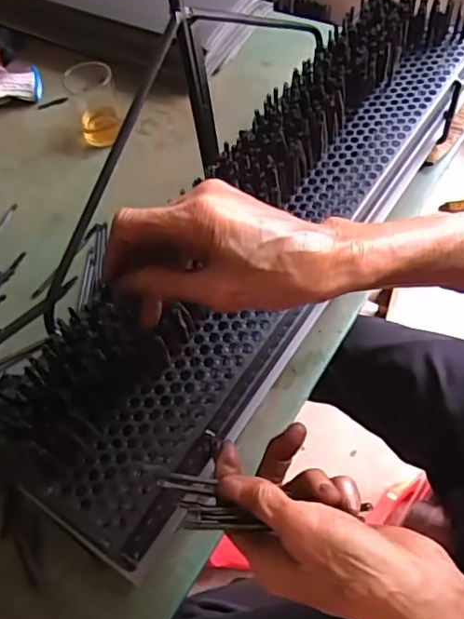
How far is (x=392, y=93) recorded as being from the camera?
0.541 metres

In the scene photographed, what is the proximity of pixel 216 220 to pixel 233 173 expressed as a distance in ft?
0.598

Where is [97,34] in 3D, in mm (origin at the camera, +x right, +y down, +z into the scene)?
(-187, -382, 754)

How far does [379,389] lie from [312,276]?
0.302 meters

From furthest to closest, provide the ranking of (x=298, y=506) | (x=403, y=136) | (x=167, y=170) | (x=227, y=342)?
1. (x=167, y=170)
2. (x=403, y=136)
3. (x=227, y=342)
4. (x=298, y=506)

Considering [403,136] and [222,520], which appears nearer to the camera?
[222,520]

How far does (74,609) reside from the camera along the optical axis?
0.406m

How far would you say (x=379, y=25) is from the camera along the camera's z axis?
53.7 cm

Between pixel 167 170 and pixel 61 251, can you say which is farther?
pixel 167 170

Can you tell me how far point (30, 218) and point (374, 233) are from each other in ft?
1.451

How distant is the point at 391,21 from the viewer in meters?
0.539

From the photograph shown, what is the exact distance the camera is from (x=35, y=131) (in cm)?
70.6

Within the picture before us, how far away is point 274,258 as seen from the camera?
0.291 metres

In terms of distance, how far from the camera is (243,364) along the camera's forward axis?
0.403 meters

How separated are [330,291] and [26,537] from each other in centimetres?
30.6

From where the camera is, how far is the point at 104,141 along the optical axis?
68.4 centimetres

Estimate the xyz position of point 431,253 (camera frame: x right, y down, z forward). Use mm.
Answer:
(118, -34, 329)

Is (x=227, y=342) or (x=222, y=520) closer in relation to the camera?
(x=222, y=520)

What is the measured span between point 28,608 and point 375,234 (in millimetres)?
358

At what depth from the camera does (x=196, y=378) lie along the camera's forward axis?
402 mm

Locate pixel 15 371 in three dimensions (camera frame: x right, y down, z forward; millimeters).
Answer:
(-197, 56, 509)

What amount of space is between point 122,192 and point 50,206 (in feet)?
0.288

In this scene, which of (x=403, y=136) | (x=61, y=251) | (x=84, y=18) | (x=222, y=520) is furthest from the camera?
(x=84, y=18)
